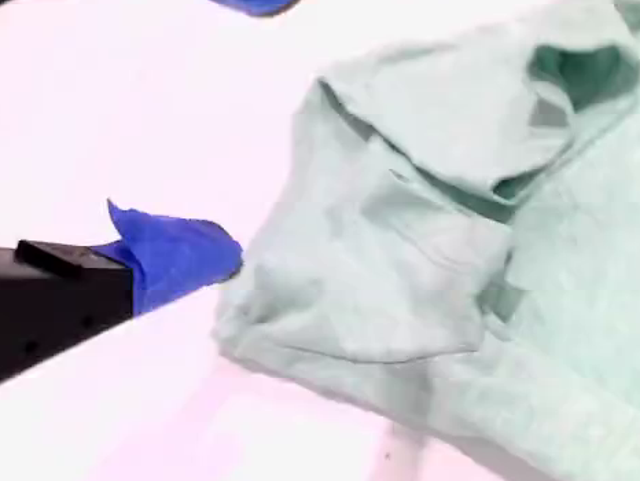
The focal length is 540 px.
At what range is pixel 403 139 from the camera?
0.231m

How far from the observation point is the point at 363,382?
0.199 meters

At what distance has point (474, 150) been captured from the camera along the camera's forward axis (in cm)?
21.5

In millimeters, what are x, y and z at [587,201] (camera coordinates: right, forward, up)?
(92, 194, 13)

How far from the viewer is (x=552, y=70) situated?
0.695ft

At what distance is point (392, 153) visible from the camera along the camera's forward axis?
0.754 ft

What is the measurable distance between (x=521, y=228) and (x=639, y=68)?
6.9cm

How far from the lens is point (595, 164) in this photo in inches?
7.80

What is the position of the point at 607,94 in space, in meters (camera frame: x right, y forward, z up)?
(0.103, 0.204, 0.053)

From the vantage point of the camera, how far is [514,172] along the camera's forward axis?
200mm

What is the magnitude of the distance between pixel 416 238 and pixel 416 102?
69 millimetres

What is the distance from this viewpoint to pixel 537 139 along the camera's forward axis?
0.205 metres

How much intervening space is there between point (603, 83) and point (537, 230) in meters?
0.060

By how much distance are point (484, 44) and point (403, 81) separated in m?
0.037

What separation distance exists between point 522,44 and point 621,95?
4.8 centimetres

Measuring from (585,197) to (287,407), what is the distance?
0.134 m

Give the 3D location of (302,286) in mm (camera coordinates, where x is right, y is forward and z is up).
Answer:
(-7, 209, -18)

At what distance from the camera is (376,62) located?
26.3 centimetres
